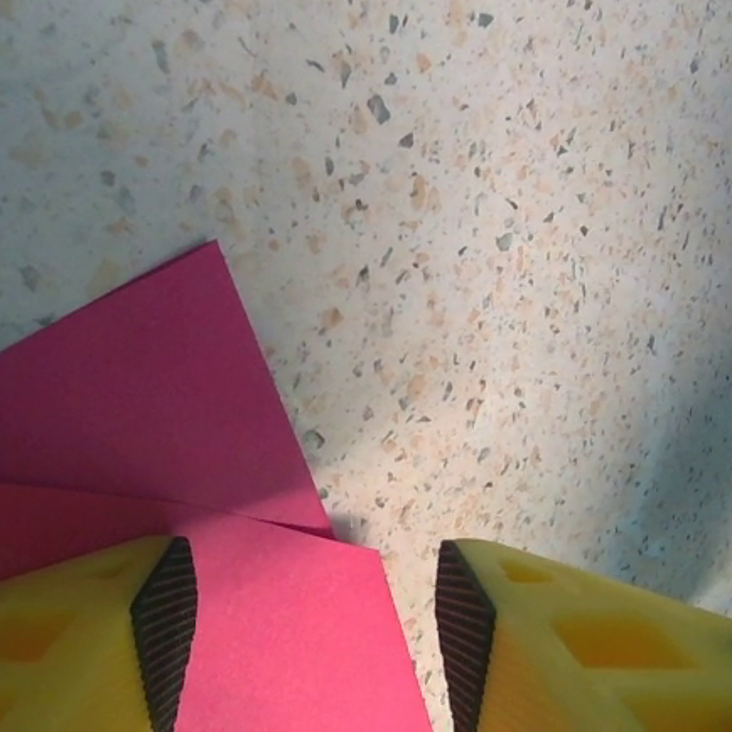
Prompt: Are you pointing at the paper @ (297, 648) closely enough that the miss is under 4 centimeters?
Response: Yes

